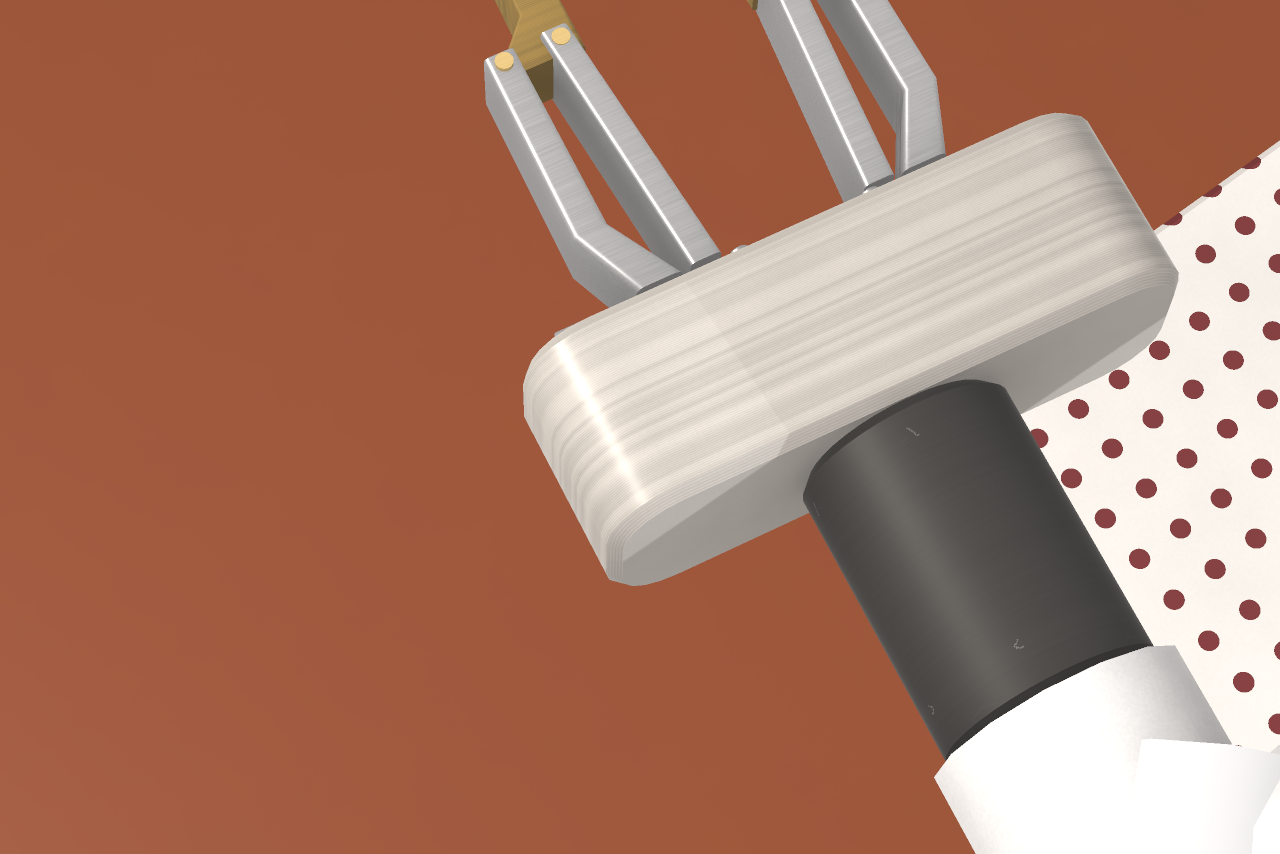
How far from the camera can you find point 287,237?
2.02 meters

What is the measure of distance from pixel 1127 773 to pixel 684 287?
5.87 inches

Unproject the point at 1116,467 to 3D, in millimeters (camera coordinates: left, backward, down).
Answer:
(-127, -971, 11)

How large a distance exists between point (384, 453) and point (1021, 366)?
1.15 meters

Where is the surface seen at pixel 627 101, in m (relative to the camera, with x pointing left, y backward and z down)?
(0.007, -2.047, -0.183)

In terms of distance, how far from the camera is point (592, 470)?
81.9cm

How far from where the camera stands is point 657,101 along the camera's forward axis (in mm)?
2047

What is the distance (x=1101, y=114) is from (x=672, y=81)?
0.794 feet

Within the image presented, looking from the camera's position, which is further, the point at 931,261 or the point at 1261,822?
the point at 931,261

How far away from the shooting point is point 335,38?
205.9cm

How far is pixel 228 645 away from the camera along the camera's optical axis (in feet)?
6.34

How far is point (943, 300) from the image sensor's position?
0.83m

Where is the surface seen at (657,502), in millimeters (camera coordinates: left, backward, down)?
(-4, -810, 17)

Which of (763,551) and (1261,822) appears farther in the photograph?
(763,551)

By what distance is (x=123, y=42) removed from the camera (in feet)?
6.75

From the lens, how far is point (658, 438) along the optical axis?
81.4cm

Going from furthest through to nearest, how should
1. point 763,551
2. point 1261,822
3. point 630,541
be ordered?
1. point 763,551
2. point 630,541
3. point 1261,822

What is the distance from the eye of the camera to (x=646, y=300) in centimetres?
82.6

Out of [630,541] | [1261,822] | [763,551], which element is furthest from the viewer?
[763,551]

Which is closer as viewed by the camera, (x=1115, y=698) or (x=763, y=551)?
(x=1115, y=698)

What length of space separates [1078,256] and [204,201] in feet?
4.08

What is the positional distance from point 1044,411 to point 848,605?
971 mm

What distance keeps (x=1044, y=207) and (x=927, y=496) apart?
7.6 centimetres
